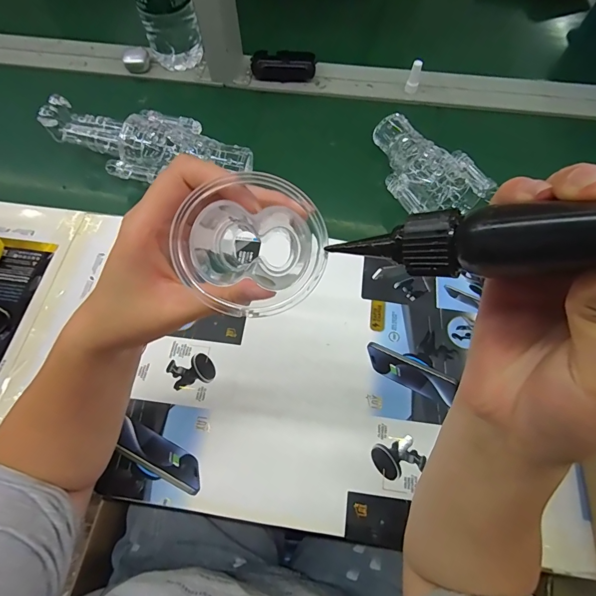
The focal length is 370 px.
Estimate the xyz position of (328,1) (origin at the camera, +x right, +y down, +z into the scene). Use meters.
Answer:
(0.067, -0.649, 0.808)

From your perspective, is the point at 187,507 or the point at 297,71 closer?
the point at 187,507

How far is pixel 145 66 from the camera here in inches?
25.83

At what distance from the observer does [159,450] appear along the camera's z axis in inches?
15.47

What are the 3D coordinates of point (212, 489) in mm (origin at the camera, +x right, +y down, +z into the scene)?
(-87, 196, 377)

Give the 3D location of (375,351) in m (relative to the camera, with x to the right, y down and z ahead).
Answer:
(0.092, 0.063, 0.438)

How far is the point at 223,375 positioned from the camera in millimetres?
424

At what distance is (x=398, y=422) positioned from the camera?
40.1 cm

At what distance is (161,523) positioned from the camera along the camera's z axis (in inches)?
17.84

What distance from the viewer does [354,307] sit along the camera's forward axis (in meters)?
0.460

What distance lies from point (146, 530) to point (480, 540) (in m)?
0.399

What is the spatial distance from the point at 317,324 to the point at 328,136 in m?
0.322

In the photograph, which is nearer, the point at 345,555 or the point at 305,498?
the point at 305,498

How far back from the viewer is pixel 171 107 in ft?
2.056

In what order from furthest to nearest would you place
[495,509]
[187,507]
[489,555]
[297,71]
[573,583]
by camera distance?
[297,71], [573,583], [187,507], [489,555], [495,509]

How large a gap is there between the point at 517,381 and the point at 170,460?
0.350 m

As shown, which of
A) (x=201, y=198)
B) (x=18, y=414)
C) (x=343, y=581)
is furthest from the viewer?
(x=343, y=581)

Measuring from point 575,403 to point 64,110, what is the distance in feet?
2.239

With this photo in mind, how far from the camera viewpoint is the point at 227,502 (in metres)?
0.373

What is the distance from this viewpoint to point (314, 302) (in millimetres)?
453

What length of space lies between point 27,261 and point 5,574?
0.390m

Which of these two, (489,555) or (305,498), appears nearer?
(489,555)

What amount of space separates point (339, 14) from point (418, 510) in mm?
960
